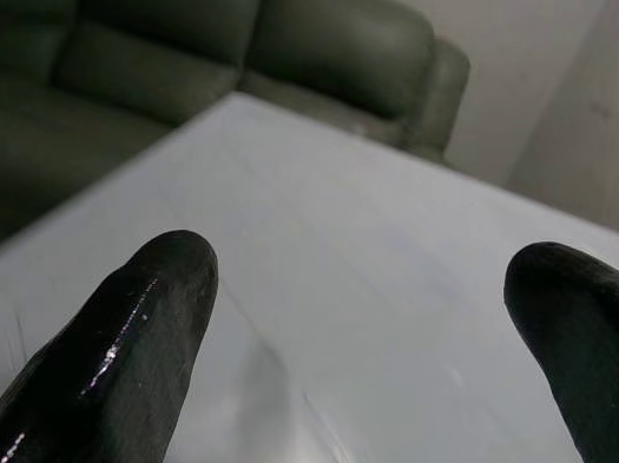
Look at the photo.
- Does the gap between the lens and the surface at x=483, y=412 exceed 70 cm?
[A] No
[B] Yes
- [A]
